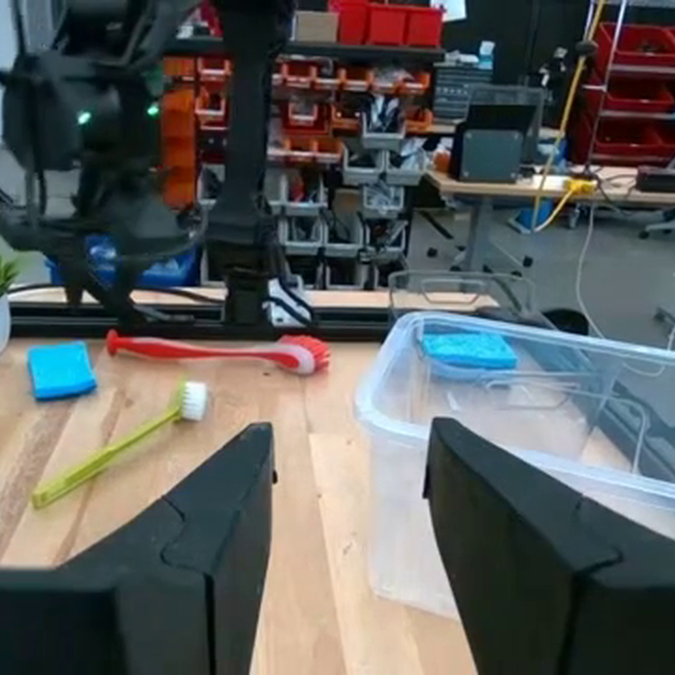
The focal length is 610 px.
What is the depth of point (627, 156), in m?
4.219
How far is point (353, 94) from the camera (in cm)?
220.9
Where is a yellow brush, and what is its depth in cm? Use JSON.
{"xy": [190, 405], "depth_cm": 59.0}
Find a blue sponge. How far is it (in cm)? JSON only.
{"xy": [60, 366], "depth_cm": 66.5}
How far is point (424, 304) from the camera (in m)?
0.862
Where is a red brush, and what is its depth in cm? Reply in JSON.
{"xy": [297, 353], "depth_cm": 68.8}
